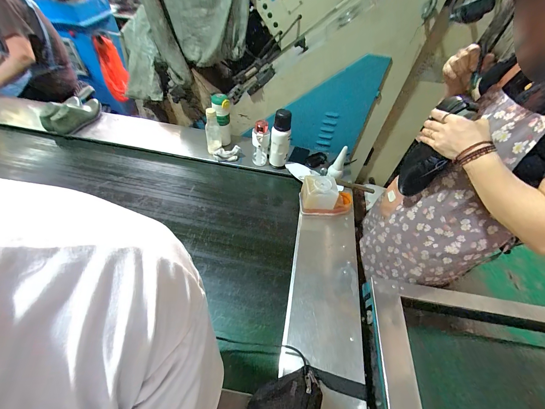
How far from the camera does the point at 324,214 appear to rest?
919 millimetres

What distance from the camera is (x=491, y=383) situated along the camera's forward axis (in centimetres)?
66.3

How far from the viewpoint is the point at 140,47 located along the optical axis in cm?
127.6

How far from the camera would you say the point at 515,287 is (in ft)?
5.592

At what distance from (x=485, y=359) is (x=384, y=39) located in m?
1.360

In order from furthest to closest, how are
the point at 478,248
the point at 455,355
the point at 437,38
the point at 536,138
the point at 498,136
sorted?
1. the point at 437,38
2. the point at 455,355
3. the point at 478,248
4. the point at 498,136
5. the point at 536,138

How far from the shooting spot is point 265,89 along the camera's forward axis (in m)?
1.078

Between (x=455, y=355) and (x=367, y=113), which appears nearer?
(x=455, y=355)

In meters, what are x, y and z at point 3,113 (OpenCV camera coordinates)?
(-1.366, -0.459, 1.195)

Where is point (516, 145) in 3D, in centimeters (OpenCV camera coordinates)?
(49.9, -12.1, 48.2)

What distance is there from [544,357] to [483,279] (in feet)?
4.896

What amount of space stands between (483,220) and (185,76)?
135.5cm

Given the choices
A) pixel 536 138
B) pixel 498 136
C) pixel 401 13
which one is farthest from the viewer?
pixel 401 13

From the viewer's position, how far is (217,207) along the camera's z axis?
931 mm

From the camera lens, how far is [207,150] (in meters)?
1.063

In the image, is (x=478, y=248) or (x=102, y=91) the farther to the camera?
(x=102, y=91)

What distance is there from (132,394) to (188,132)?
109.8 centimetres

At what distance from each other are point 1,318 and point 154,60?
4.808 feet

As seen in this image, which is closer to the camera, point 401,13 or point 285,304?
point 285,304

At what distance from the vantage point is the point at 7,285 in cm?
12.8

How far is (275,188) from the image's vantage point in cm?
102.4

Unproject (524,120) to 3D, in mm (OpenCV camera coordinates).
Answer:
(508, -170, 475)

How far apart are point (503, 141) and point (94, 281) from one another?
72.2 cm
